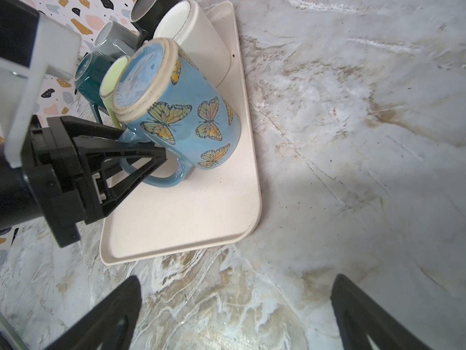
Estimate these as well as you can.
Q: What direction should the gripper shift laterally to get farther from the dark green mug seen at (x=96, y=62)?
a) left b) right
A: b
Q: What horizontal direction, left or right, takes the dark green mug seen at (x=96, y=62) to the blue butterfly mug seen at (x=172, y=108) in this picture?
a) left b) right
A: b
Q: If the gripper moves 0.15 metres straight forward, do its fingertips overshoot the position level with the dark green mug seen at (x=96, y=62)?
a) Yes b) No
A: b
